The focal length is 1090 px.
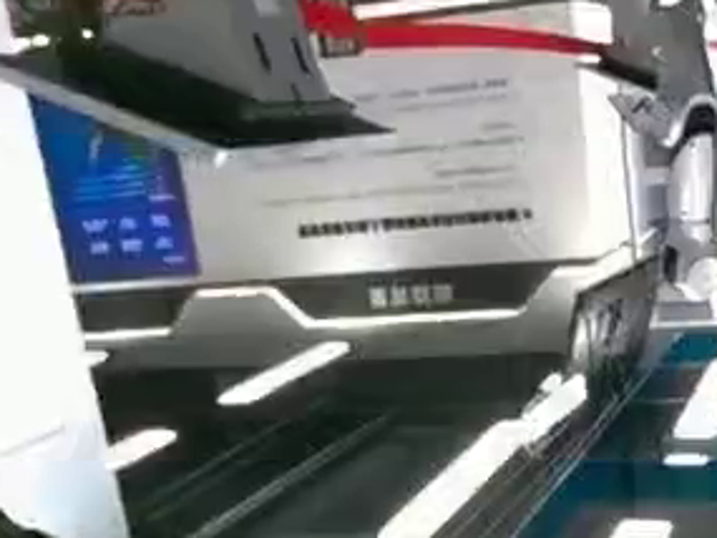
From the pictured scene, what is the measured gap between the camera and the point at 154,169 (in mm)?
8077

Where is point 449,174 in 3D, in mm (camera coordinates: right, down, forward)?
(641, -644, 7704)

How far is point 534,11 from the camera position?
302.59 inches

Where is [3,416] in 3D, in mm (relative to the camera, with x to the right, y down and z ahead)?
(-1042, 459, 3590)

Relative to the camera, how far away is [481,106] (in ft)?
25.004

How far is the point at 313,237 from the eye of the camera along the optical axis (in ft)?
26.132

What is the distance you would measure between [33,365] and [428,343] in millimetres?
4424

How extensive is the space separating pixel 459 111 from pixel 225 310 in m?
2.104

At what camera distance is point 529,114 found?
7536mm

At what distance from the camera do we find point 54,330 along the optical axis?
3.903 metres

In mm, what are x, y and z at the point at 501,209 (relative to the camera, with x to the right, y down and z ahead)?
(1000, -410, 7649)

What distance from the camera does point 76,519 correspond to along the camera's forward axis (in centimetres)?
381.3

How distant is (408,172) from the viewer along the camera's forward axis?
7.761 metres

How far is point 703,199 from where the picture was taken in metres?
1.971
